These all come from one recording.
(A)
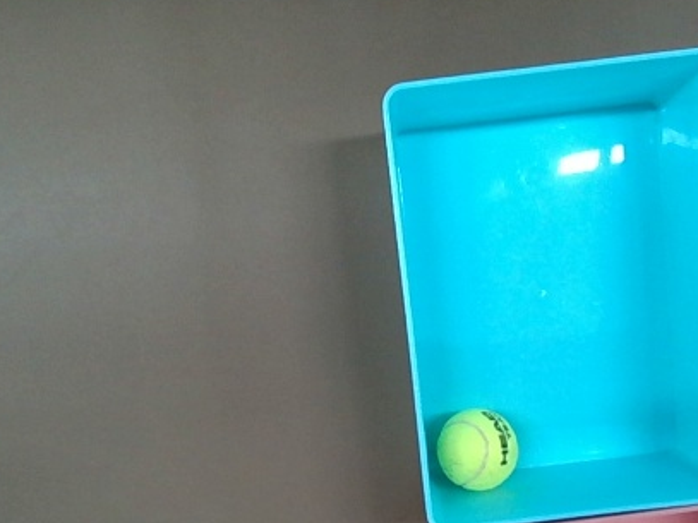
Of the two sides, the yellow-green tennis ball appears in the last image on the right.
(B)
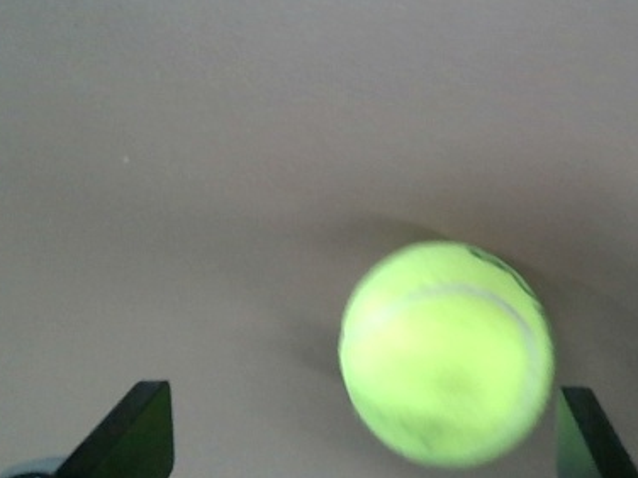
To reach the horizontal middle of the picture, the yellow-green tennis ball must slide left.
